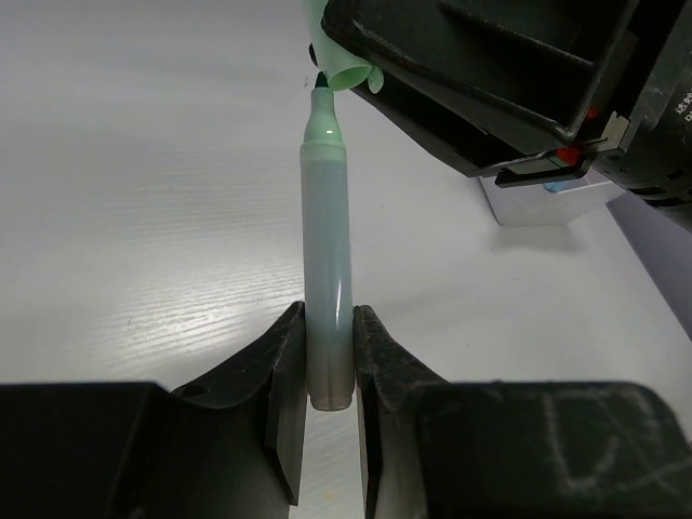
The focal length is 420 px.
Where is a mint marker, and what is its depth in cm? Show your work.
Pixel: (322, 150)
Edge pixels: (303, 242), (349, 241)
Apparent size = √((349 − 303)² + (242 − 241)²) = 46 px
Physical size ≈ 1.4 cm
Distance = focal length × physical size / apparent size = 420 × 1.4 / 46 = 12.8 cm
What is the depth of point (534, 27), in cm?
13.0
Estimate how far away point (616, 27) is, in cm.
12.2
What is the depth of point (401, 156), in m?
0.464
